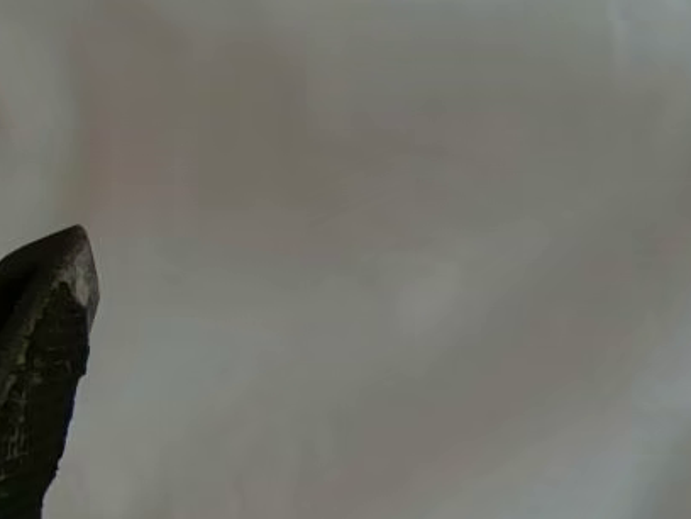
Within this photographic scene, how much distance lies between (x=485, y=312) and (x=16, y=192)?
0.274 feet

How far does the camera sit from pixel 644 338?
0.171 m

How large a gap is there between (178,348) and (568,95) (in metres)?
0.084

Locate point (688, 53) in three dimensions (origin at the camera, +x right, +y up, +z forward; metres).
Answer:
(0.046, 0.027, 0.145)

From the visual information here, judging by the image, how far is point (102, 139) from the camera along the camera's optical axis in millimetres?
180

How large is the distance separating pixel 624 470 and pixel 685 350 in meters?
0.030

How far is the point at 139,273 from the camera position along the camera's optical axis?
0.190 metres

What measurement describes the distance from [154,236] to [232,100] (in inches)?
1.22

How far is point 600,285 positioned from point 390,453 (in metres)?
0.051

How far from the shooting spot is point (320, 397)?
0.191 meters

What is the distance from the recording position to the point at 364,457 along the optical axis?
196 mm

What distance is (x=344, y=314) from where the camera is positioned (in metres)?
0.179

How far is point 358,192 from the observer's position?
0.545 ft

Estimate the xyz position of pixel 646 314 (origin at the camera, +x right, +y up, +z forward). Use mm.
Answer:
(47, -9, 168)

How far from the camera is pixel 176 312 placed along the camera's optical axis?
192mm

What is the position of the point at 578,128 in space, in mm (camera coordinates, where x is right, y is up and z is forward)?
(33, 18, 154)

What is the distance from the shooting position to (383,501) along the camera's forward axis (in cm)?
20.0
